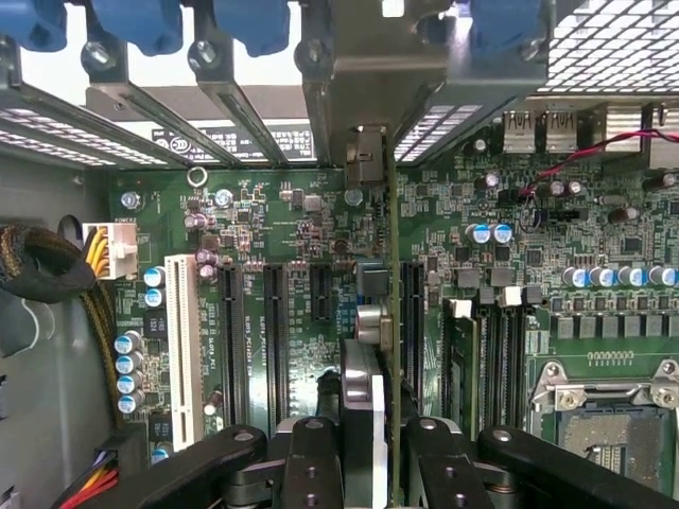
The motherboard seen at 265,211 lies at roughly 18.8 cm from the camera.
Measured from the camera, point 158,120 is 10.9 cm away.
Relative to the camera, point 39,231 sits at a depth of 14.2 cm.
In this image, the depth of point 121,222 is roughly 18.8 cm.
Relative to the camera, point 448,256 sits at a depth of 19.1 cm.
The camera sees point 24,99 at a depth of 8.5 cm.
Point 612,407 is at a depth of 19.6 cm.
